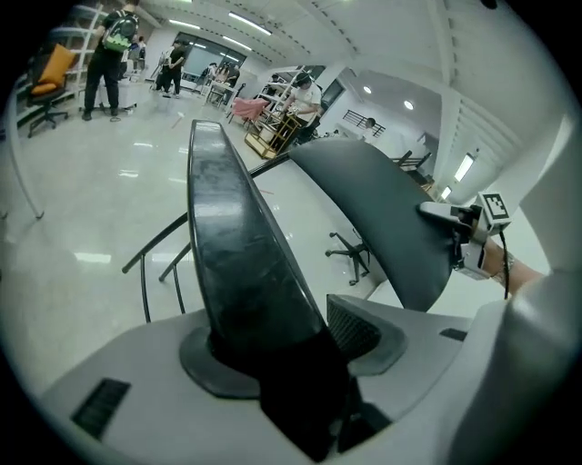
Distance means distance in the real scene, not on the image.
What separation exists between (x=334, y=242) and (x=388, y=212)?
1467mm

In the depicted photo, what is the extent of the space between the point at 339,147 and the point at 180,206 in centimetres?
100.0

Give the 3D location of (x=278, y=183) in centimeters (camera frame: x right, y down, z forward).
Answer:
(-18.4, -64.9, 182.0)

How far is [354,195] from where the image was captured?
26.7 centimetres

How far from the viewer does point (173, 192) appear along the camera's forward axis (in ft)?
2.614

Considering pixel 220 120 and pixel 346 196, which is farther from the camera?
pixel 220 120

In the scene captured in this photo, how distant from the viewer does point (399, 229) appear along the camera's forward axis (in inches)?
8.65

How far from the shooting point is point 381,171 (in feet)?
0.861

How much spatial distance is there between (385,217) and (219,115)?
13.714ft

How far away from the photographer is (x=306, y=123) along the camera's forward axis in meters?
2.031

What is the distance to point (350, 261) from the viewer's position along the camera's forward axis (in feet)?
5.226

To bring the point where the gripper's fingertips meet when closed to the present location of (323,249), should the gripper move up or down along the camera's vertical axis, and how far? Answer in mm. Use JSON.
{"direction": "down", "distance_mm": 140}

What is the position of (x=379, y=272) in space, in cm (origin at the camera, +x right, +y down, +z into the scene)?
(124.1, 58.2, 172.0)

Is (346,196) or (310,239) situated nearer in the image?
(346,196)

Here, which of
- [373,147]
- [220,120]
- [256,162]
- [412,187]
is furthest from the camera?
[220,120]

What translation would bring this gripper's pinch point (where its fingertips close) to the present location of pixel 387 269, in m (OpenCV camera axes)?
(0.164, 0.016, 0.104)

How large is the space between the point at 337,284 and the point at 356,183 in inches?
44.97

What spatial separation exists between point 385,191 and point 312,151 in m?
0.199

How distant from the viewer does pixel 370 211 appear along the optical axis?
0.249 m

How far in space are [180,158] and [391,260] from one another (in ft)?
5.529

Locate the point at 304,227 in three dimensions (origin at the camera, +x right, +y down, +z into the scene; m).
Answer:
(0.131, -0.040, 1.489)

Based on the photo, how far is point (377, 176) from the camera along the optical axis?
0.261m

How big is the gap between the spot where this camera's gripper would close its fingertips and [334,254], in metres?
1.463

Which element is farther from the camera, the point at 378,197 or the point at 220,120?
the point at 220,120

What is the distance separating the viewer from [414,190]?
23.0cm

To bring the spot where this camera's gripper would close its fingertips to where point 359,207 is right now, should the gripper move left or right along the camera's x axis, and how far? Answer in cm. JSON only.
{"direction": "right", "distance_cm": 12.8}

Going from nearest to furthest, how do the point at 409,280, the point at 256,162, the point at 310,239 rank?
the point at 409,280 → the point at 310,239 → the point at 256,162
